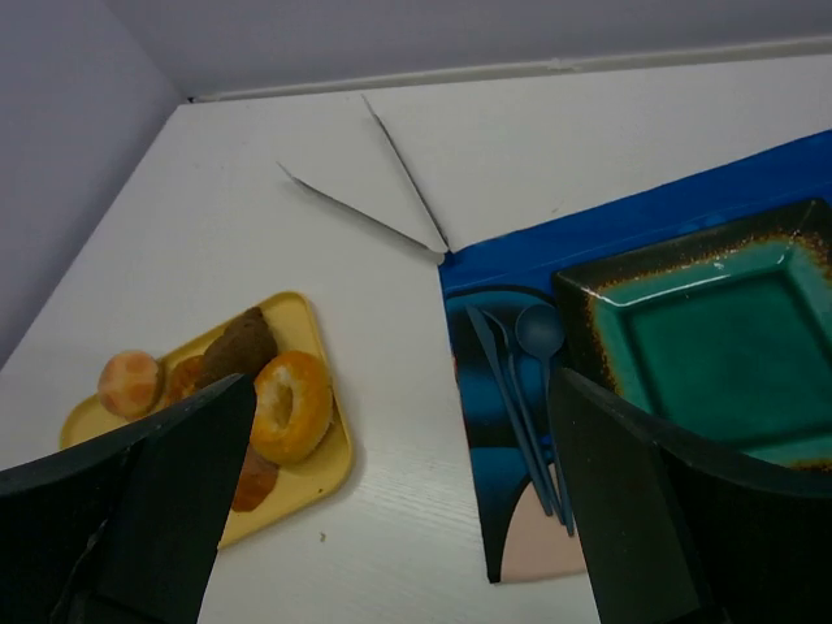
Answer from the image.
**Question:** In this wrist-cam shot, is the tray @ (307, 481) right of the fingers?
1) Yes 2) No
**Answer:** 2

**Question:** Give me the range from the camera to the tray @ (307, 481).
1) 102 mm 2) 208 mm 3) 427 mm
**Answer:** 3

